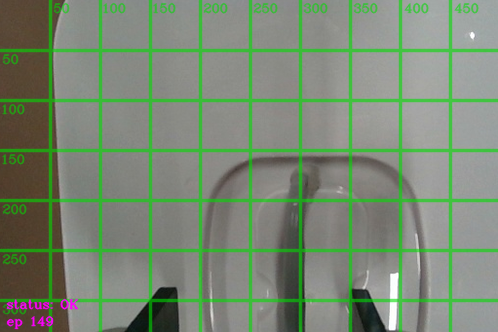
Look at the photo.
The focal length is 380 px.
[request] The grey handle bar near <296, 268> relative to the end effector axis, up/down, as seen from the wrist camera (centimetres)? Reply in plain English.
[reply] From the hand camera's perspective, the grey handle bar near <296, 268> is offset from the gripper centerline by 2.1 centimeters up.
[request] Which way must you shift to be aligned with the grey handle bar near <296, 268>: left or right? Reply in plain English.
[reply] The grey handle bar near <296, 268> lies to the gripper's right.
